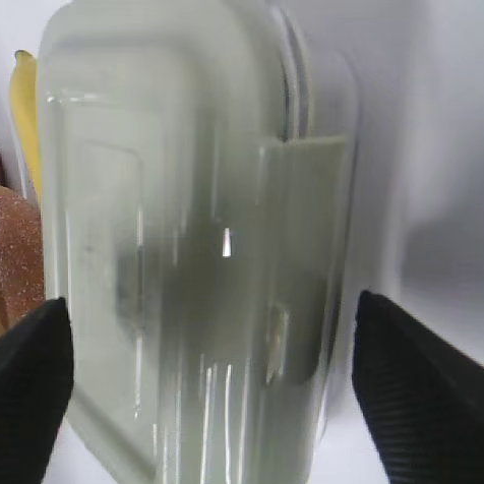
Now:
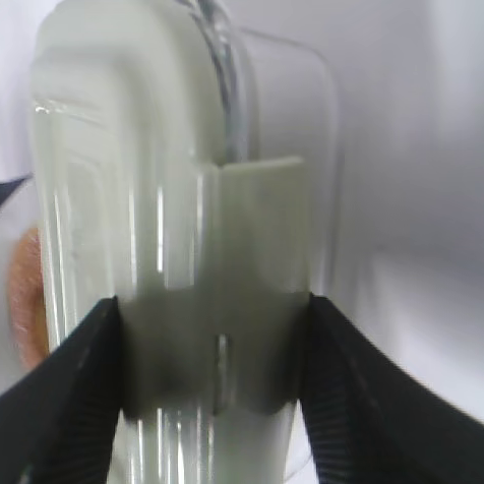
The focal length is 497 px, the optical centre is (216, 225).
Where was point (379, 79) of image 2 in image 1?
[331, 27]
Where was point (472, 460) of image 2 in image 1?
on the gripper
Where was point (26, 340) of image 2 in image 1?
out of view
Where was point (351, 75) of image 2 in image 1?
[305, 24]
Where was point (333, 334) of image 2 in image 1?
on the gripper
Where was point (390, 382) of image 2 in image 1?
on the gripper
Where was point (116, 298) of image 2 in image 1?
moved
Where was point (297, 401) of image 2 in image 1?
on the gripper
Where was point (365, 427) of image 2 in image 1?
on the gripper
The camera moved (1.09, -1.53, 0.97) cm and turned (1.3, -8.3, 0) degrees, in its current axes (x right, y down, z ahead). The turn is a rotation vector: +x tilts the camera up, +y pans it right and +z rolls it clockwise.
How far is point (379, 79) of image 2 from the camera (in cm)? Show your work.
Match in image 1: (331, 27)
Lens distortion: small
Corrected for the turn = (331, 27) rotated by (-1.3, 8.3, 0) degrees = (409, 31)
Parallax in y = 31 - 79 = -48 px
Pixels from centre = 31 - 225 = -194 px
Depth = (focal length · move down - pixels from centre · move ahead) / parallax = (497 · (-1.53) - (-194) · 0.97) / (-48) = (-760.41 - (-188.18)) / (-48) = -572.23 / (-48) = 11.9 cm
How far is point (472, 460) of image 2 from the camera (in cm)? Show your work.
Match in image 1: it moves with the camera, so can't triangulate
Depth ≈ 6.0 cm
